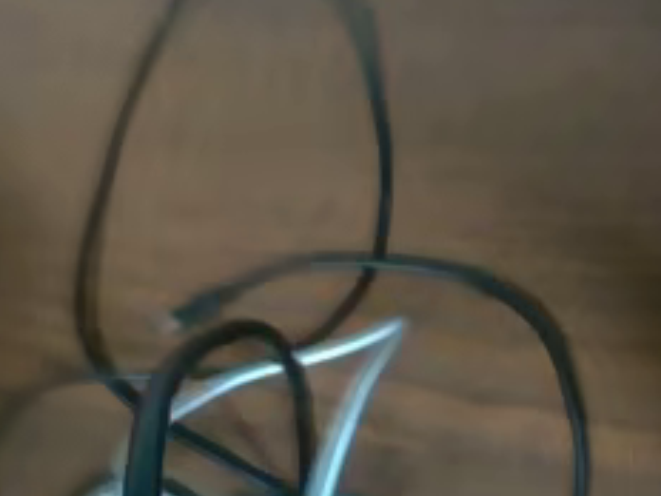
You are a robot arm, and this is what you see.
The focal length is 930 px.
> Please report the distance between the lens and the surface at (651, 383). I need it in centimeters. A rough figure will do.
about 37 cm
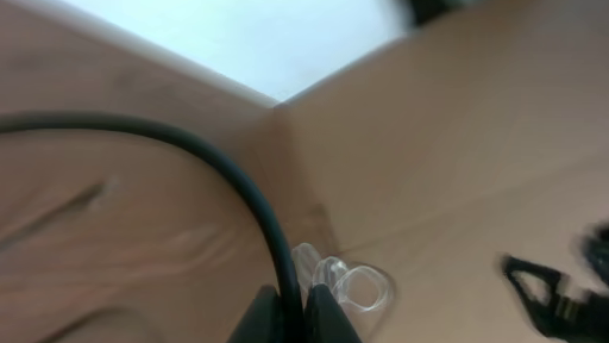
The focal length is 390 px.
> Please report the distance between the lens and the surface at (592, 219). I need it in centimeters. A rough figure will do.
about 77 cm
